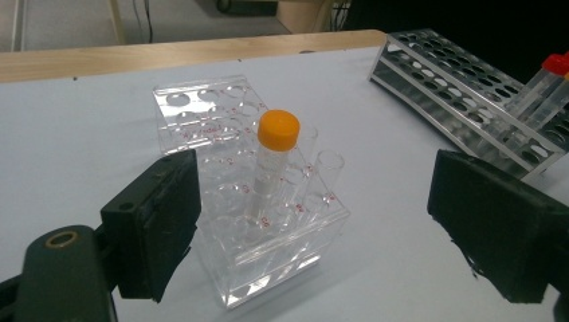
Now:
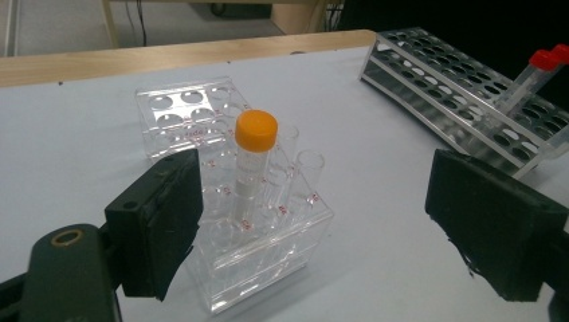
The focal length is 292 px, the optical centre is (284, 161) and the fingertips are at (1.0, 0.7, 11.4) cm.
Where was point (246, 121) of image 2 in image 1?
[268, 120]
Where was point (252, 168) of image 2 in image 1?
[271, 166]
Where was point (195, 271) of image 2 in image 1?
[209, 267]
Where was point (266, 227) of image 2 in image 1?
[280, 224]
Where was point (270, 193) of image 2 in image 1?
[286, 192]
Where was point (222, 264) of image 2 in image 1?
[243, 260]
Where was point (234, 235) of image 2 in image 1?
[248, 232]
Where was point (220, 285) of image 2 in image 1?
[238, 280]
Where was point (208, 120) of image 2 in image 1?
[224, 117]
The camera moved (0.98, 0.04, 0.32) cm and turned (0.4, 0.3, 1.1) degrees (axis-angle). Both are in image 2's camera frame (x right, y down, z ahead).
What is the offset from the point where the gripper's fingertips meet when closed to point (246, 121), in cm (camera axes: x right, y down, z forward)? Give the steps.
Same point in image 1: (268, 120)
Lens distortion: small
Without the rotation = (268, 120) rotated by (-0.4, -0.3, -1.1) degrees = (266, 122)
Parallax in x = 266 - 246 = 20 px
Pixels from centre = 266 - 284 = -18 px
Depth = (focal length · move right - pixels from centre · move ahead) / parallax = (292 · 0.98 - (-18) · 0.32) / 20 = (286.16 - (-5.76)) / 20 = 291.92 / 20 = 14.6 cm
Right of the camera = (x - centre x) · depth / focal length = (246 - 284) · 14.6 / 292 = -1.9 cm
Down from the camera = (y - centre y) · depth / focal length = (121 - 161) · 14.6 / 292 = -2.0 cm
Offset = (right, down, depth) - fingertips = (-1.9, -2.0, 14.6) - (1.0, 0.7, 11.4) = (-2.9, -2.7, 3.2) cm
Would the fingertips close on that exact spot? no
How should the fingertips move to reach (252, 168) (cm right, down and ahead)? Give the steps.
Same point in image 1: (271, 166)
Lens distortion: small
Without the rotation = (271, 166) rotated by (-0.4, -0.3, -1.1) degrees = (270, 168)
Parallax in x = 270 - 252 = 18 px
Pixels from centre = 270 - 284 = -14 px
Depth = (focal length · move right - pixels from centre · move ahead) / parallax = (292 · 0.98 - (-14) · 0.32) / 18 = (286.16 - (-4.48)) / 18 = 290.64 / 18 = 16.1 cm
Right of the camera = (x - centre x) · depth / focal length = (252 - 284) · 16.1 / 292 = -1.8 cm
Down from the camera = (y - centre y) · depth / focal length = (168 - 161) · 16.1 / 292 = 0.4 cm
Offset = (right, down, depth) - fingertips = (-1.8, 0.4, 16.1) - (1.0, 0.7, 11.4) = (-2.8, -0.3, 4.7) cm
Would the fingertips close on that exact spot? no
